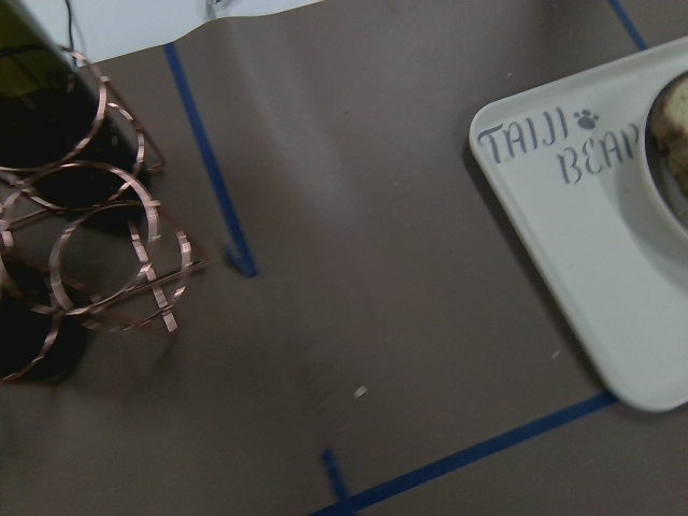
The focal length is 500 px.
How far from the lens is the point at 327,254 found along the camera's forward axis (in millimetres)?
380

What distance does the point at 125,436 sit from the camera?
340mm

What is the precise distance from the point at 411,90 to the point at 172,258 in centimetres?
23.8

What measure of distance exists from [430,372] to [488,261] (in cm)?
9.6

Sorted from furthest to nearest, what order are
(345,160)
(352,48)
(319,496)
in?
(352,48), (345,160), (319,496)

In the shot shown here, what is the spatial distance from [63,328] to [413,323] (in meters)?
0.25

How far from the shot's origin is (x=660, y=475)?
0.34 metres

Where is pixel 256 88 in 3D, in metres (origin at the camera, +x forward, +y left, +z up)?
(0.418, 0.074, 0.144)

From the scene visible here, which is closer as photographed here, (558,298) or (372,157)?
(558,298)

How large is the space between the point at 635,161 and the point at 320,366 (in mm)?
306

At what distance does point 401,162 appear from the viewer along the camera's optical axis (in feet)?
1.33

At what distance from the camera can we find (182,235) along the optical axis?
1.230ft

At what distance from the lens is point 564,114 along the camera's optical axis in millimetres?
421

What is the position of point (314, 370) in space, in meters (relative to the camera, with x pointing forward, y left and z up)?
(0.356, 0.021, -0.078)

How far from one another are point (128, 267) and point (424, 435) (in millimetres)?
246

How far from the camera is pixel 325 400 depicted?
0.35 metres

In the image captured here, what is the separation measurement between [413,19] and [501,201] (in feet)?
0.61

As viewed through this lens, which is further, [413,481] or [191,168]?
[191,168]

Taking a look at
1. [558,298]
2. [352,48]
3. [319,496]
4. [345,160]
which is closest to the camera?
[319,496]

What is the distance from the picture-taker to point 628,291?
1.235ft

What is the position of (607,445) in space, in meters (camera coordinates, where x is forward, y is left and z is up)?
(0.347, -0.183, -0.128)

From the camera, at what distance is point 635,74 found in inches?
17.18

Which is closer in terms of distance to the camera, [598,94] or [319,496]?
[319,496]
